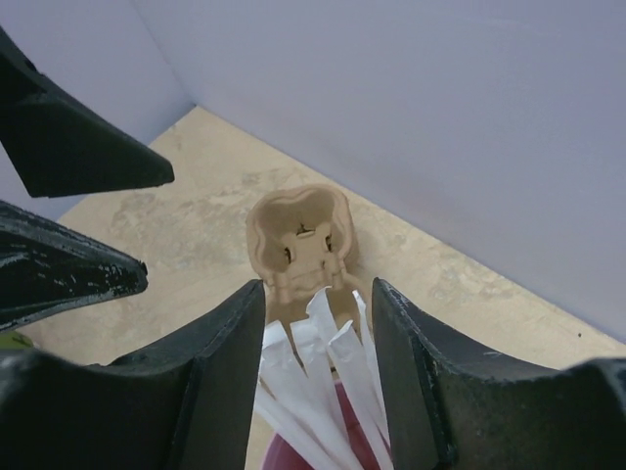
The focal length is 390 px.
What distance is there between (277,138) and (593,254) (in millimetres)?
389

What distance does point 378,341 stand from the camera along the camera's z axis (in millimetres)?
128

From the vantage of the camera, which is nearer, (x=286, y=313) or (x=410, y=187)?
(x=286, y=313)

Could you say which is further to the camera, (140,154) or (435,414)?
(140,154)

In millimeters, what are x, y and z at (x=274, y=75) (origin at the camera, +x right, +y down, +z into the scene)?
(-51, -181, 422)

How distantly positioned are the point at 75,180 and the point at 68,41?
0.447 m

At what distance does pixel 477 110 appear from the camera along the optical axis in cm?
26.5

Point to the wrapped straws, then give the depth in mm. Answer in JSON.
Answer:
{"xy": [327, 366], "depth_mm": 194}

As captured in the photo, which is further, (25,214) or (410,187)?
(410,187)

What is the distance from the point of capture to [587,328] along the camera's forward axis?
1.104 ft

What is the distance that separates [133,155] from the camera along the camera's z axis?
20.2 cm

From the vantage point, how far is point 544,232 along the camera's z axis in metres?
0.302

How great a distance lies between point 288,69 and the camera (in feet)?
1.289

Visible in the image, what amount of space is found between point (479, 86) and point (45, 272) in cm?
25.6

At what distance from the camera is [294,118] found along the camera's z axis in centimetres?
45.6

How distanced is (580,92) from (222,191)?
0.427m

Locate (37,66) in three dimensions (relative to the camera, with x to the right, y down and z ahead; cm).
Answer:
(-37.5, -23.1, 50.3)

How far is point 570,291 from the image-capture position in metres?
0.327
